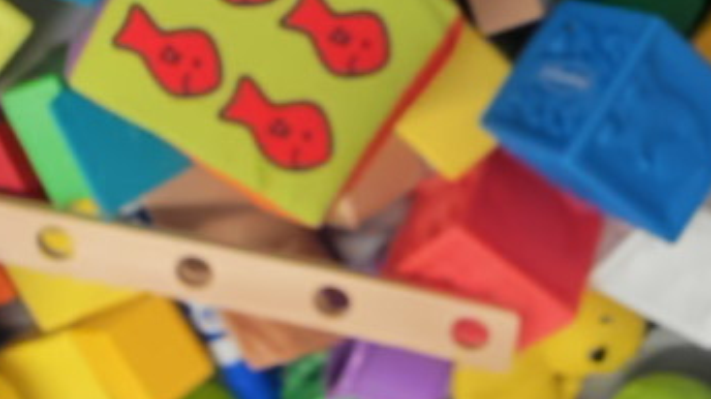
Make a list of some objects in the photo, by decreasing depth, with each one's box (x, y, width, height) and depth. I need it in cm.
1. yellow square block: [6, 267, 135, 66], 42.0 cm
2. yellow square block: [395, 27, 116, 153], 36.6 cm
3. blue block: [52, 91, 138, 122], 36.5 cm
4. red block: [384, 151, 217, 194], 35.9 cm

